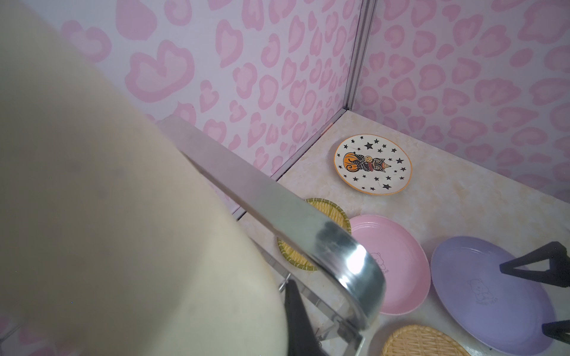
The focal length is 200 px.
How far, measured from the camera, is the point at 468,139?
62.8cm

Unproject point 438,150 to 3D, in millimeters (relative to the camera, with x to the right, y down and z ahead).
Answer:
(508, -80, 631)

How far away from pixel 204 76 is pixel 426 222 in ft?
1.94

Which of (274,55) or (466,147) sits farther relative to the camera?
(466,147)

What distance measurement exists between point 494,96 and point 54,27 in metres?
0.87

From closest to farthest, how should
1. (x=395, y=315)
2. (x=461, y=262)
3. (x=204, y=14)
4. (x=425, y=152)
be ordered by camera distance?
(x=204, y=14)
(x=395, y=315)
(x=461, y=262)
(x=425, y=152)

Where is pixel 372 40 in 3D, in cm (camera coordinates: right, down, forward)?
(30.3, -41.5, 64.2)

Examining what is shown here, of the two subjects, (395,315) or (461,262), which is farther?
(461,262)

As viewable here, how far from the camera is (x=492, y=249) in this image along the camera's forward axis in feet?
1.45

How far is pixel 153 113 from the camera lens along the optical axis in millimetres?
305

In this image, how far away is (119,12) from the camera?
0.750ft

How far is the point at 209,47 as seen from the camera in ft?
1.05

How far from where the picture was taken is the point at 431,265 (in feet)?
1.45

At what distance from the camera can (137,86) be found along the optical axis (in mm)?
273

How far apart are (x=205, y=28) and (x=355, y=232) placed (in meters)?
0.50

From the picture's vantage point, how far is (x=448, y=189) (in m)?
0.55

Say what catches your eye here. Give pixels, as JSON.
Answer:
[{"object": "cream plate", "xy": [93, 185]}]

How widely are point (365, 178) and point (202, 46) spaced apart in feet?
1.63
